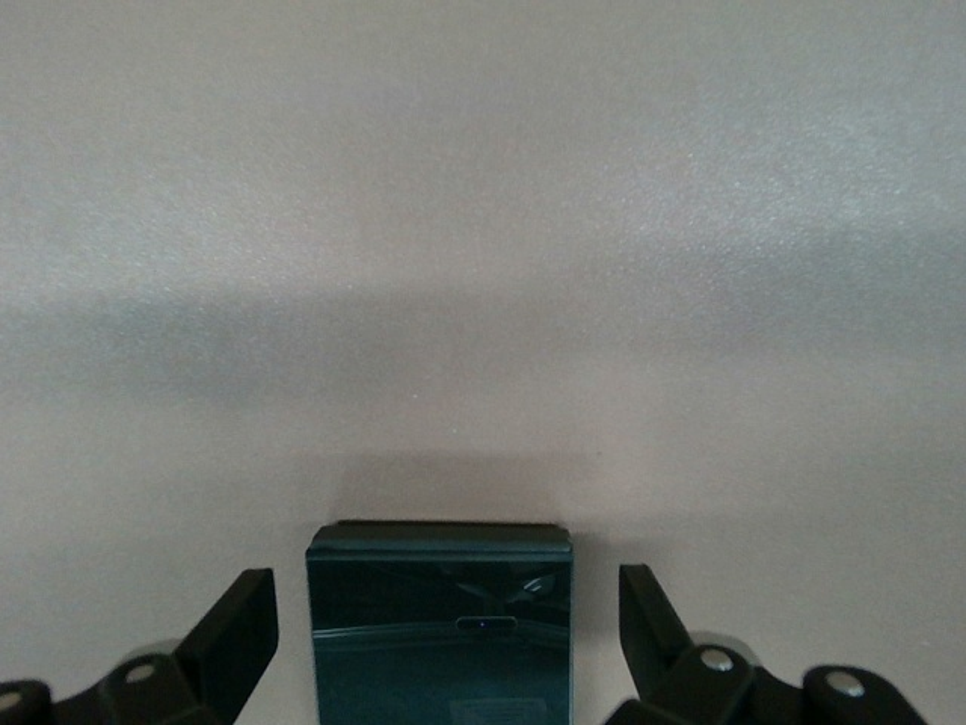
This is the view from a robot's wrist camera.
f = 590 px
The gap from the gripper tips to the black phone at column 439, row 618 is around 0.6in.
